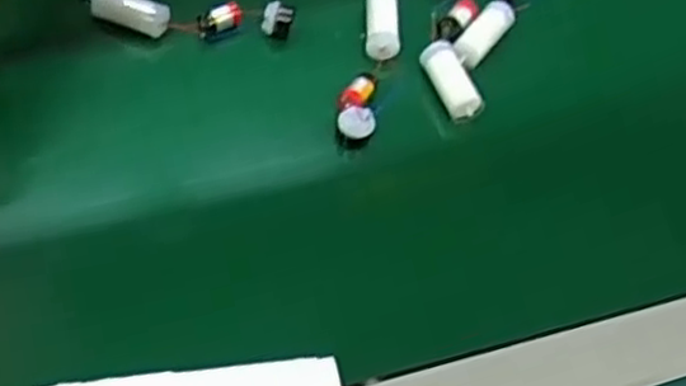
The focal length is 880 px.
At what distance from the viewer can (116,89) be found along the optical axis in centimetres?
59.3

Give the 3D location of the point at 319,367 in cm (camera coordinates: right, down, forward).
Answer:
(-1.2, 8.8, 44.5)

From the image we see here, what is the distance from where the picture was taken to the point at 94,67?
0.584 metres

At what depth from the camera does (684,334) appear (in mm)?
513

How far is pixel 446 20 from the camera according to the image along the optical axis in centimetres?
61.4

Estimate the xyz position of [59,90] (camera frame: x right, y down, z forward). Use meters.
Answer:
(-0.192, -0.070, 0.578)

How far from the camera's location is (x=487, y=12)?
2.006 ft

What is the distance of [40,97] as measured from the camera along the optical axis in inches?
22.47

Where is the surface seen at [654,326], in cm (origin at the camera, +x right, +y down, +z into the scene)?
(17.1, 7.5, 51.5)

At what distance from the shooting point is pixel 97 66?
0.584 m

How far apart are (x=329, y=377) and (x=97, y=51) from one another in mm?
285

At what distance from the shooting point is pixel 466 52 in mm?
590

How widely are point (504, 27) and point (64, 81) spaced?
0.296 m

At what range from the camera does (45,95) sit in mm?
572
